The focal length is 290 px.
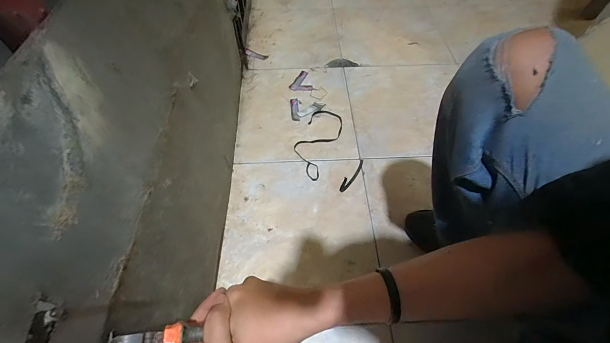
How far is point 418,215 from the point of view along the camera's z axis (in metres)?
0.673

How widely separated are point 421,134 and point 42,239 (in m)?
0.848

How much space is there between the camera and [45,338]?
0.647ft

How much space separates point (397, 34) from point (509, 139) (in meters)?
0.971

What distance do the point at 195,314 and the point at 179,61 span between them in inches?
13.94

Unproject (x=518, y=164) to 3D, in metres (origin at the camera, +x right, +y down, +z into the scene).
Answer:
(0.231, -0.008, 0.316)

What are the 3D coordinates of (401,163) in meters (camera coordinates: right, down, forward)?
(0.259, -0.023, 0.785)

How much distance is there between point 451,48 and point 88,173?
1206 millimetres

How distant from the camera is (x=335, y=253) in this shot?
2.147 ft

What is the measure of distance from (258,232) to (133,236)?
39.1 centimetres

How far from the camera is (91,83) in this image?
0.801ft

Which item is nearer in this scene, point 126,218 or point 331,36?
point 126,218

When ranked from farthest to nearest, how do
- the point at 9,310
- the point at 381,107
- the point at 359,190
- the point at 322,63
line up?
1. the point at 322,63
2. the point at 381,107
3. the point at 359,190
4. the point at 9,310

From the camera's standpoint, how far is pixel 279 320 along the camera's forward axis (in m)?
0.280

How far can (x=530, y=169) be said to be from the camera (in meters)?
0.313

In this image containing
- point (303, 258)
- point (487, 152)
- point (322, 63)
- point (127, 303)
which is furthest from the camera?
point (322, 63)

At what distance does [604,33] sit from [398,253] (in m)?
0.809

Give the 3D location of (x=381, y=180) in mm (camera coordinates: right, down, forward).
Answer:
(197, 24, 754)

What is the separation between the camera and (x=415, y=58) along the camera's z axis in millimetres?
1055

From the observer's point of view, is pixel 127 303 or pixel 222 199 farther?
pixel 222 199

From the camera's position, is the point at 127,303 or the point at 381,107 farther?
the point at 381,107

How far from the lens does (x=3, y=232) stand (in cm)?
17.4

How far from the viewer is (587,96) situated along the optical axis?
281mm
